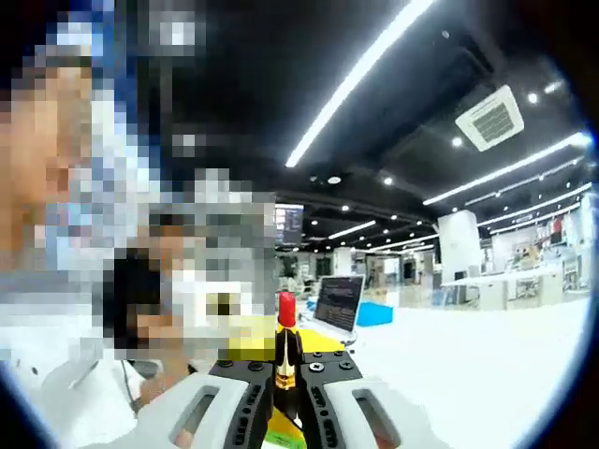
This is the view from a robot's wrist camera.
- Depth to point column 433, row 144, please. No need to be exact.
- 89 in
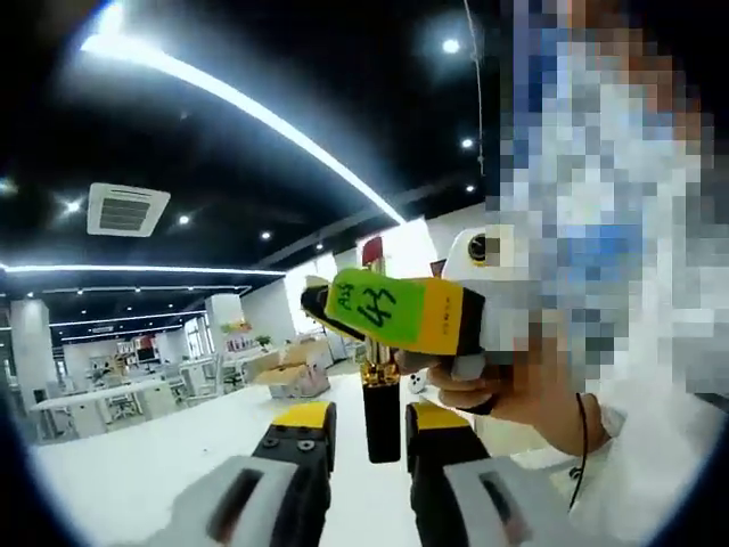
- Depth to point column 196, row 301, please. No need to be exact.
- 207 in
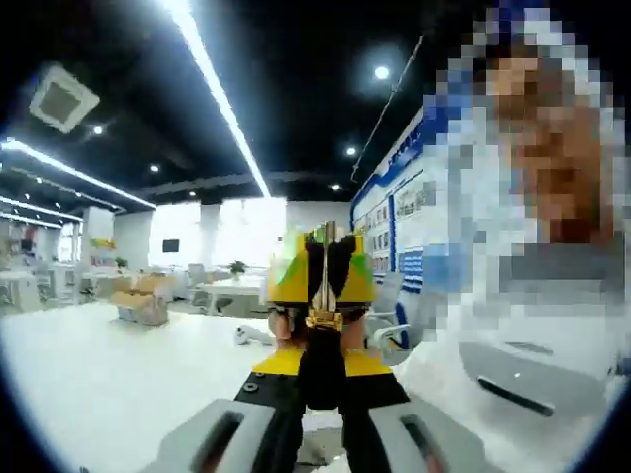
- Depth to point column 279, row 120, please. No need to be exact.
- 100 in
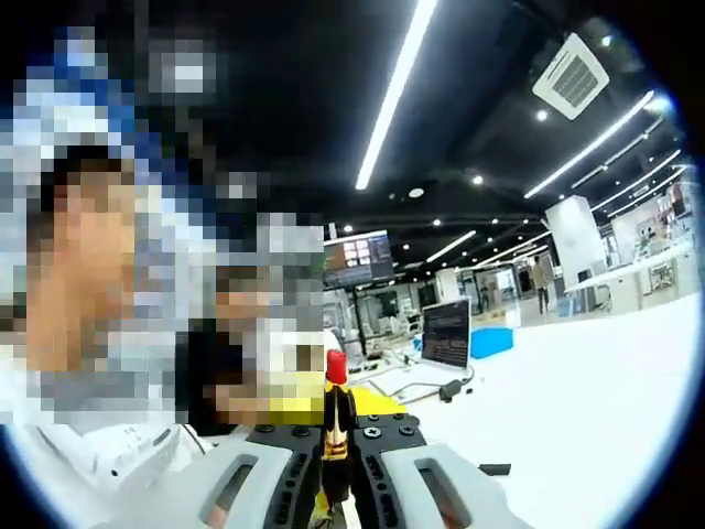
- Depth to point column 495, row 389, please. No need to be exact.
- 19 in
